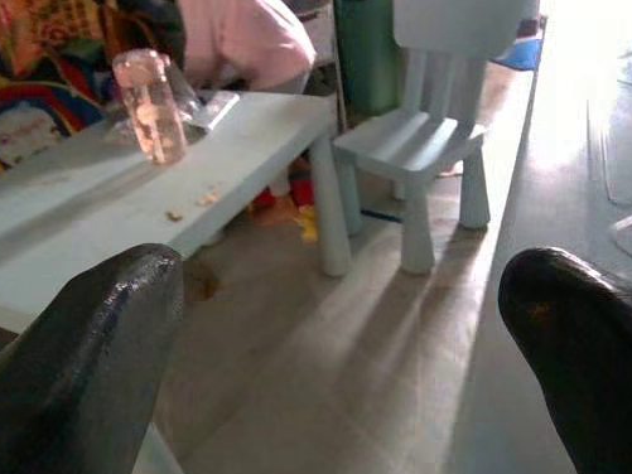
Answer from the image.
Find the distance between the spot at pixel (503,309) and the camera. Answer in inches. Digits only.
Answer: 3.9
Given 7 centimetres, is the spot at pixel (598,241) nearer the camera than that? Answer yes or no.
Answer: No
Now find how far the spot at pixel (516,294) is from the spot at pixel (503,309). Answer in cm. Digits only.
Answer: 0.6
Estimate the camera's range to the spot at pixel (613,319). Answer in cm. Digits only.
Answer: 7.0
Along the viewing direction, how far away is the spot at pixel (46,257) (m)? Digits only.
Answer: 0.699
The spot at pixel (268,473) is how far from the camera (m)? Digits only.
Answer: 0.860
